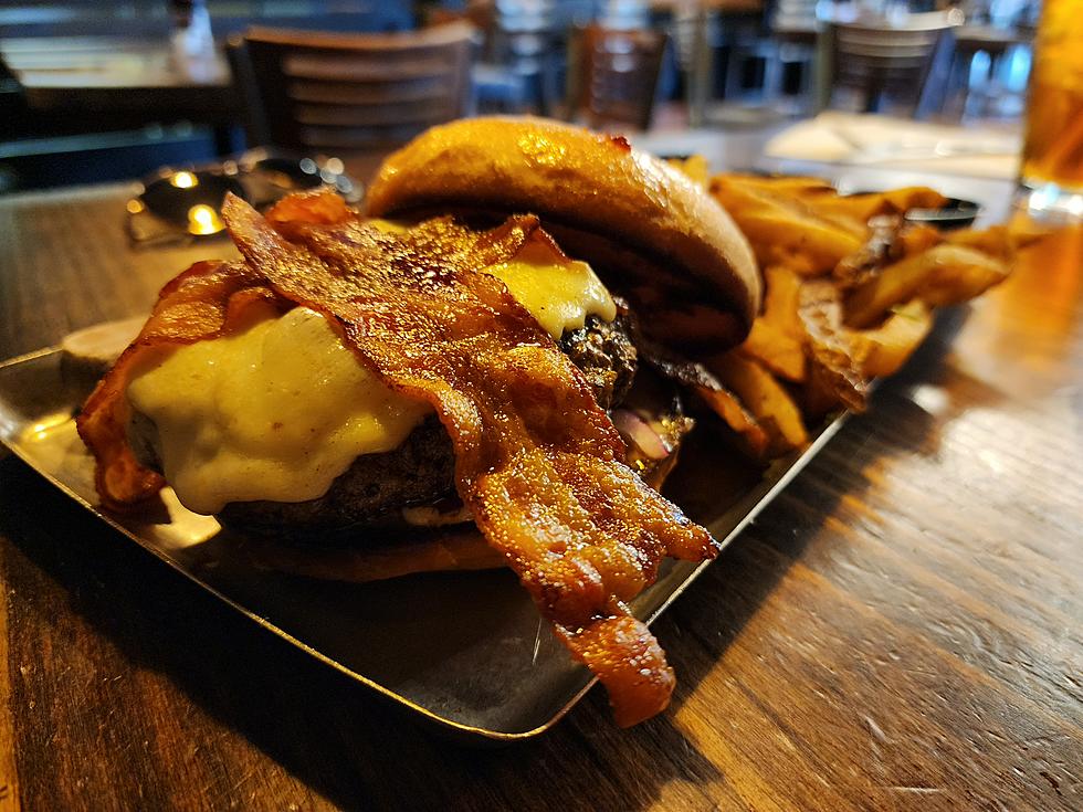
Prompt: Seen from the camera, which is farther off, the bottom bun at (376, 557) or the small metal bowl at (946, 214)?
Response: The small metal bowl

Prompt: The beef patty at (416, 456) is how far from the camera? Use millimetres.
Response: ~207 millimetres

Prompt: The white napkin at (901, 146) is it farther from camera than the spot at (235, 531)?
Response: Yes

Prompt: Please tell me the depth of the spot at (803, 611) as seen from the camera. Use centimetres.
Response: ~21.5 centimetres

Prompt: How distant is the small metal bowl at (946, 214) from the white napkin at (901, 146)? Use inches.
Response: ~9.0 inches

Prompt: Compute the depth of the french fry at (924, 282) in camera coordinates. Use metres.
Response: ~0.305 metres

